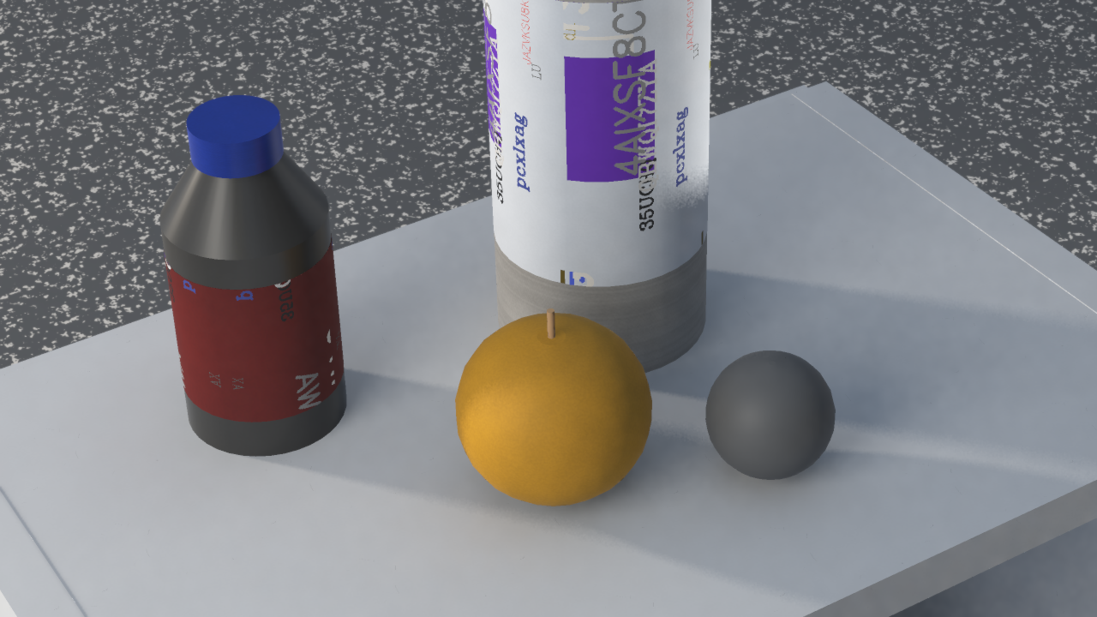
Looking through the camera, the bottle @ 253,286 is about 0.77 m away.
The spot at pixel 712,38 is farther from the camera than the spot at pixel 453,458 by 1.47 m.
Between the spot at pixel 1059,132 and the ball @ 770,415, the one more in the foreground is the ball @ 770,415.
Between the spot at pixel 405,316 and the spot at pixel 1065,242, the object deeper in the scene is the spot at pixel 1065,242.
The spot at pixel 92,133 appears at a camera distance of 2.17 m.
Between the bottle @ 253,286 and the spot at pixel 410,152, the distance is 1.36 m.
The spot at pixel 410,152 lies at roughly 2.13 m from the camera.
